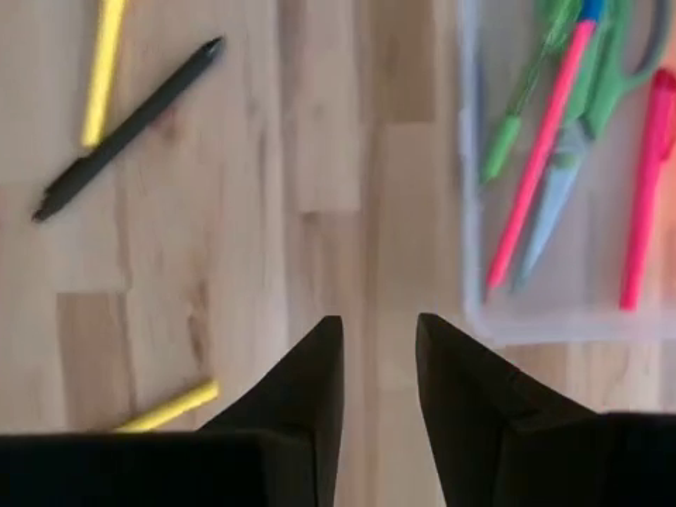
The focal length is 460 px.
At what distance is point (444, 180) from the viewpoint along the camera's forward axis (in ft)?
0.856

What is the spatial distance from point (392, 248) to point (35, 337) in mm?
213

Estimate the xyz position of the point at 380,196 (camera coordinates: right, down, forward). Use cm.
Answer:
(2.4, -3.3, 26.0)

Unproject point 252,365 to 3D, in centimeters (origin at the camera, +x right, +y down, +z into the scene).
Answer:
(-5.0, 6.5, 26.5)

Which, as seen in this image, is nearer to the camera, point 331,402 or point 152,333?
point 331,402

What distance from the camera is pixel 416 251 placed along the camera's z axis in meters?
0.263

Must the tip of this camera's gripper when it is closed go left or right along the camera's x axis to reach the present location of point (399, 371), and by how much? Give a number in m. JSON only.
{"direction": "right", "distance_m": 0.027}

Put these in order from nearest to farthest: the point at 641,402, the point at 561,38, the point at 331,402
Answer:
the point at 331,402
the point at 561,38
the point at 641,402

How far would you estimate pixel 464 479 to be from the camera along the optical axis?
74mm

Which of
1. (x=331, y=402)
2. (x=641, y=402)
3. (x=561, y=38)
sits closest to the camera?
(x=331, y=402)

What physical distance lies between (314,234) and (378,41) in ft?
0.373

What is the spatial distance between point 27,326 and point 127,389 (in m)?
0.068

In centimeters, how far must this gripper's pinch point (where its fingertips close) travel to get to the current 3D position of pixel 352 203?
15.8

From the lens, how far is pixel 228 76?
253 millimetres

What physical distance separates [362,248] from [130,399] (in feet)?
0.532

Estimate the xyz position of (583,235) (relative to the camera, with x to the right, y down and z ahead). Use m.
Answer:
(0.141, -0.010, 0.262)

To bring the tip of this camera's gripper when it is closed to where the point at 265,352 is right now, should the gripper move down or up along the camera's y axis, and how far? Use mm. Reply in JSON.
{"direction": "down", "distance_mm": 39}

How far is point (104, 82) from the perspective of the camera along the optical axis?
245mm

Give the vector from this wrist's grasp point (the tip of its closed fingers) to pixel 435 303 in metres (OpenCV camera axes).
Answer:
(0.047, 0.010, 0.156)

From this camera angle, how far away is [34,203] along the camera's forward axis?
0.255 m

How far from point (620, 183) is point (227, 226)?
0.740 ft

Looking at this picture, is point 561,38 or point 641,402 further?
point 641,402

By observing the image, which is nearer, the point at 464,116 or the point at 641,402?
the point at 464,116

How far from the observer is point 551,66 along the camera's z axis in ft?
0.807

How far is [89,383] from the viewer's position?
26.3cm

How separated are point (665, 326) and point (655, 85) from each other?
133 millimetres

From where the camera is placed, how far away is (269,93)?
0.255 meters
